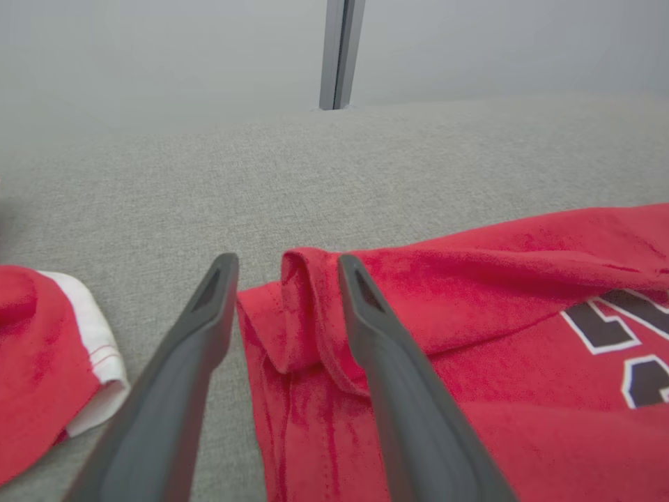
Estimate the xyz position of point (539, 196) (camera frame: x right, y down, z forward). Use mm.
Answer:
(135, -36, 240)

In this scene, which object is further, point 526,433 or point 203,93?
point 203,93

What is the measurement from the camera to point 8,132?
0.48 m

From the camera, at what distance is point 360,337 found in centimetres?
8.3

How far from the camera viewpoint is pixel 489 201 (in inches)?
9.15

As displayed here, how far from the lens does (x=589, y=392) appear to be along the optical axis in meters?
0.15

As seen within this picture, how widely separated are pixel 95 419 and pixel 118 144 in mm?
238

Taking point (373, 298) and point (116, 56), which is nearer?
point (373, 298)

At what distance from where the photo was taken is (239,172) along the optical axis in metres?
0.24

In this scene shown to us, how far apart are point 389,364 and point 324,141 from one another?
0.793 feet

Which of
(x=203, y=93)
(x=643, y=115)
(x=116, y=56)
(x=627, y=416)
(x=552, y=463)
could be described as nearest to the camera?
(x=552, y=463)

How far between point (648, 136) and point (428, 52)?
408 mm

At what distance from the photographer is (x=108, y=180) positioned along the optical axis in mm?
224

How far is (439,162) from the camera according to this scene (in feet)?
0.88

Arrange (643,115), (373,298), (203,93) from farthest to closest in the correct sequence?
(203,93), (643,115), (373,298)

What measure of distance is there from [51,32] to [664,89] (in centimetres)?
127.0

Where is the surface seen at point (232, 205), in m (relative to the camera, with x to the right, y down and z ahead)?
(-0.064, -0.029, 0.210)

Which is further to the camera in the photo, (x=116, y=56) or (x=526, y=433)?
(x=116, y=56)

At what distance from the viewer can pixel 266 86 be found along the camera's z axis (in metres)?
0.58

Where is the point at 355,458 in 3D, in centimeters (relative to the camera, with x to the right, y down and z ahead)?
(0.7, 6.9, 11.6)

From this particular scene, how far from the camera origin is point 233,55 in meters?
0.52

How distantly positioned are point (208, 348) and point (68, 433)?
0.09 metres

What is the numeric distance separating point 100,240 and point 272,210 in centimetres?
10.0
